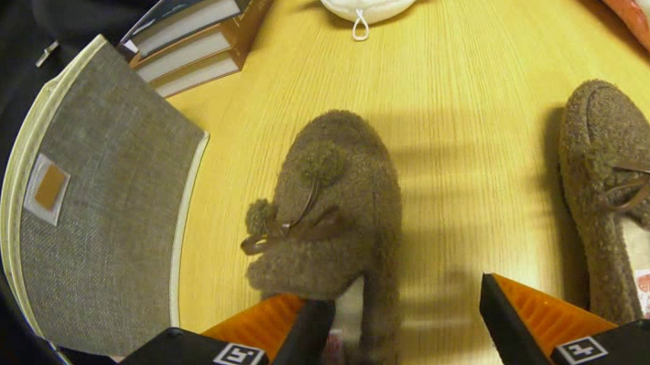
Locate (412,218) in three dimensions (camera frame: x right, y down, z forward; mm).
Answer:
(59, 29, 199)

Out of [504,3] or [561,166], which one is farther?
[504,3]

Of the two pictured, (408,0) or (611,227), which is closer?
(611,227)

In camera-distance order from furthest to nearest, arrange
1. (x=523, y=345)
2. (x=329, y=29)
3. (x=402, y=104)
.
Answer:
1. (x=329, y=29)
2. (x=402, y=104)
3. (x=523, y=345)

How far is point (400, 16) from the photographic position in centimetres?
31.1

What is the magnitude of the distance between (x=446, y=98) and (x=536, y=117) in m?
0.082

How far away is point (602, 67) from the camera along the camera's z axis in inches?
7.38

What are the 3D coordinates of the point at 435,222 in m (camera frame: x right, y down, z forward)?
(0.073, 0.032, 0.192)

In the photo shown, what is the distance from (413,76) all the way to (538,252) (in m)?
0.207

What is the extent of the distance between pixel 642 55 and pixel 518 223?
0.317 metres

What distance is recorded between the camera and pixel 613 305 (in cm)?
8.6

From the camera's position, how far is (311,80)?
0.978 ft

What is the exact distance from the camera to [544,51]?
0.723 feet

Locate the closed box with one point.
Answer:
(99, 208)

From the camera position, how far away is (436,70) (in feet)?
0.826

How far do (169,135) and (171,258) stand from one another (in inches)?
5.11

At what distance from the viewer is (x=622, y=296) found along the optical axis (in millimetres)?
83

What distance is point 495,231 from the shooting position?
0.568ft
